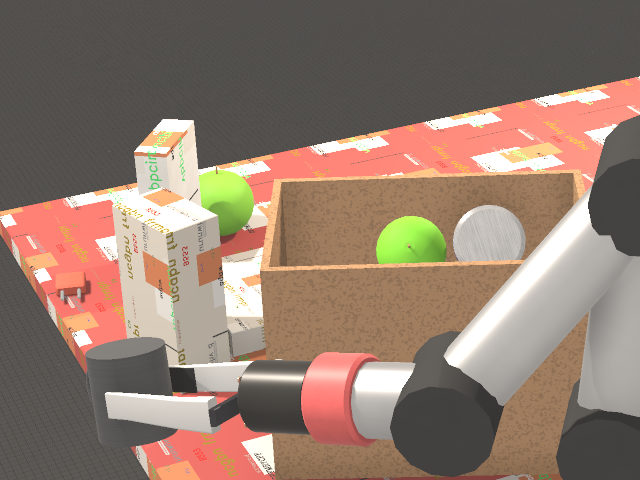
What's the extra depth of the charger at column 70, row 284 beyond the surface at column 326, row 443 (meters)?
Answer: about 0.7 m
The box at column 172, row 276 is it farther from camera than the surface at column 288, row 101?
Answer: no
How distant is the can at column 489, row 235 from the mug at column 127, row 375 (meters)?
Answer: about 0.4 m
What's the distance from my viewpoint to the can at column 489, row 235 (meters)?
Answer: about 1.6 m
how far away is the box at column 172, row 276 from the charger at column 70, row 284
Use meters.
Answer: about 0.3 m
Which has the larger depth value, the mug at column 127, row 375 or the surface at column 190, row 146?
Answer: the surface at column 190, row 146
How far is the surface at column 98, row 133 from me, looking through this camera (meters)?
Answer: about 4.1 m
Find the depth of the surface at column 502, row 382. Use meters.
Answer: about 1.3 m
